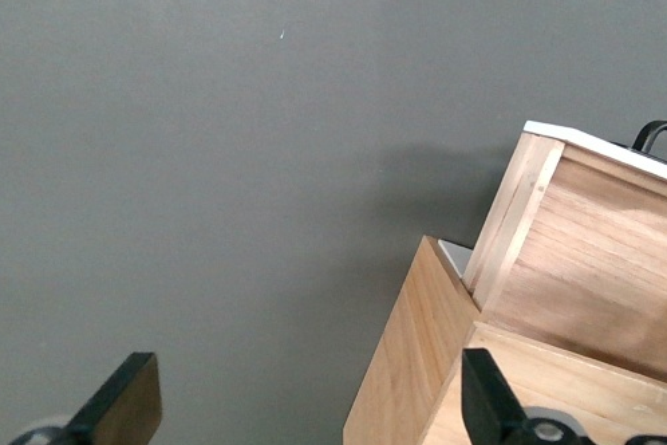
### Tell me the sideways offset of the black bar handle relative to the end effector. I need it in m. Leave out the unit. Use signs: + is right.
+0.243

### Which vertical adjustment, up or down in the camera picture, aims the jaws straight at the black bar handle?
up

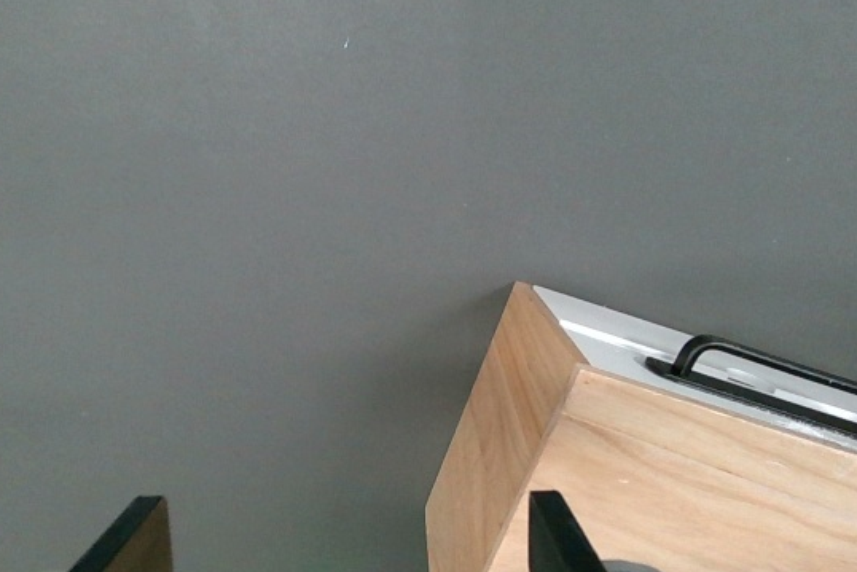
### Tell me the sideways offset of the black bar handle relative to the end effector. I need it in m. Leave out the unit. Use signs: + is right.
+0.217

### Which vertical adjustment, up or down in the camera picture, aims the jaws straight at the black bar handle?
up

